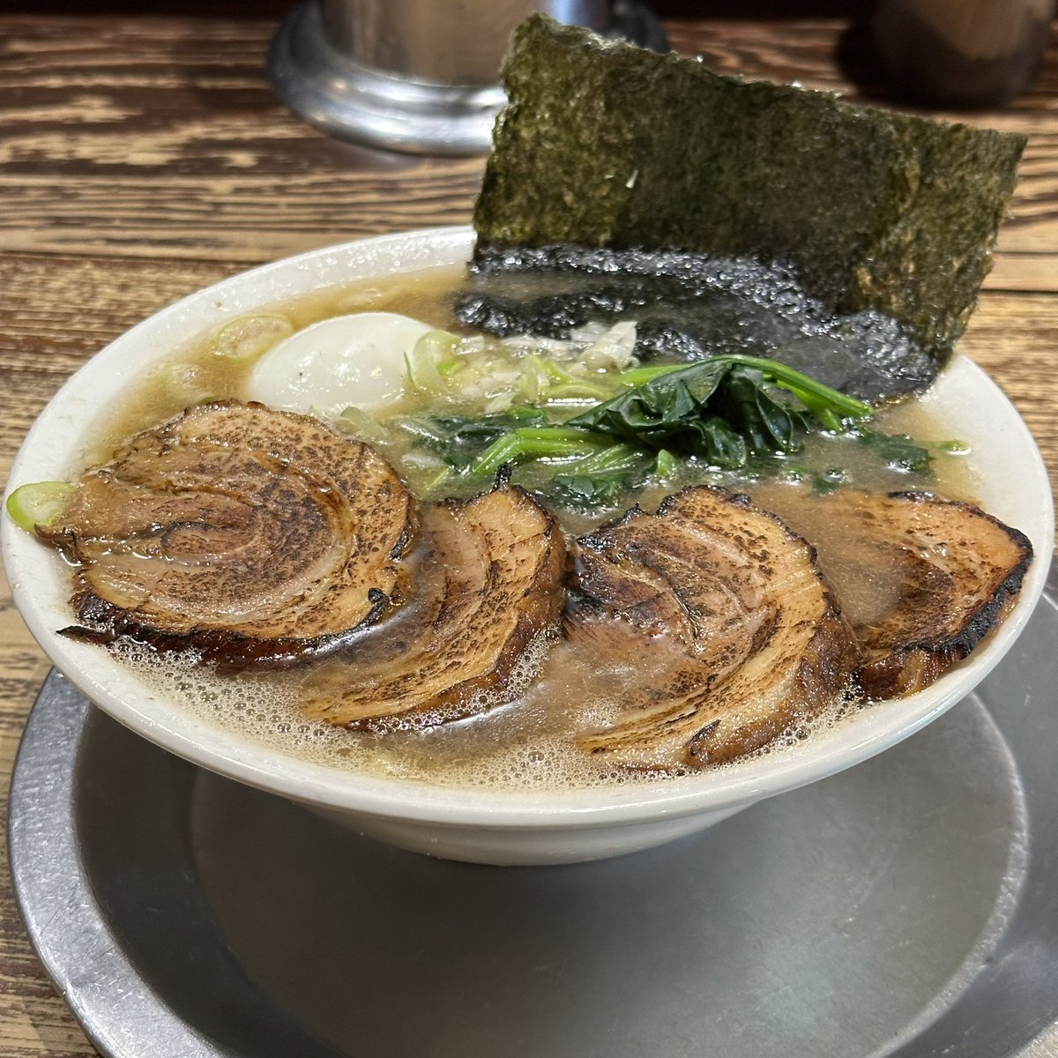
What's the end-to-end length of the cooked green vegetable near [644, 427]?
Around 0.090 m

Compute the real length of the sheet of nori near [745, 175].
Around 0.110 m

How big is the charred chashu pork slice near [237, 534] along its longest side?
Around 0.066 m

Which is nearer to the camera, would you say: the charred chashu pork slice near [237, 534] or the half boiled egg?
The charred chashu pork slice

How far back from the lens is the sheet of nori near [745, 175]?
Around 0.410 m

